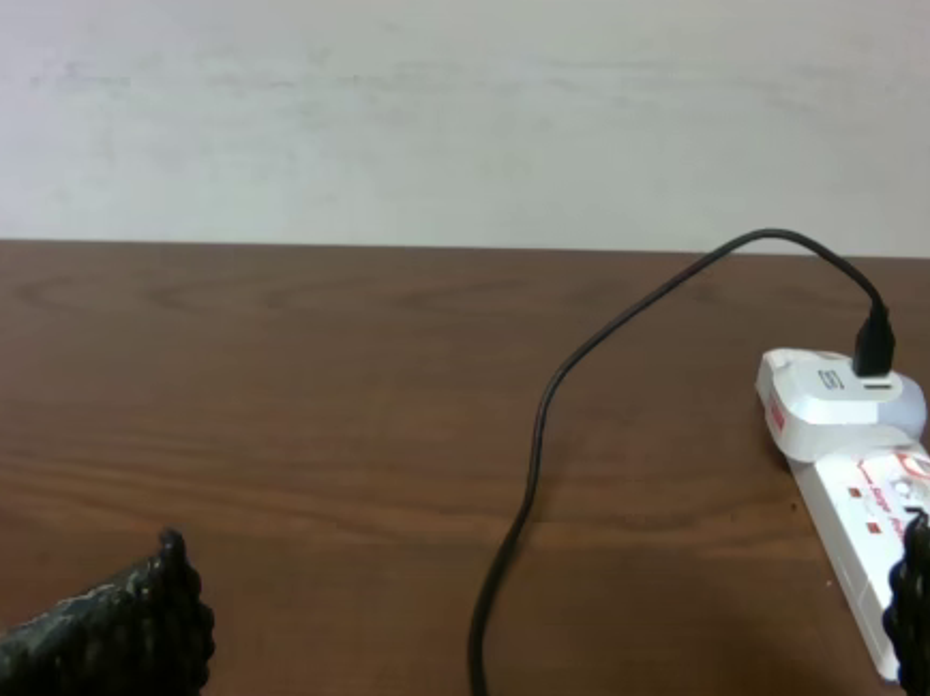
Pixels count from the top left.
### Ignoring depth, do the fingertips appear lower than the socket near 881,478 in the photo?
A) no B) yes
B)

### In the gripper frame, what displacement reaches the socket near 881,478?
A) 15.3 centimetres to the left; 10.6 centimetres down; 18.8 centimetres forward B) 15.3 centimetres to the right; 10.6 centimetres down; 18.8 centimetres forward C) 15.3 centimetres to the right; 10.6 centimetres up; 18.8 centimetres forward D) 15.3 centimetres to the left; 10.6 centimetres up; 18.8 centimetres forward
B)

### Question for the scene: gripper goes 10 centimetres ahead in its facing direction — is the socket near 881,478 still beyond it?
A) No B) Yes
B)

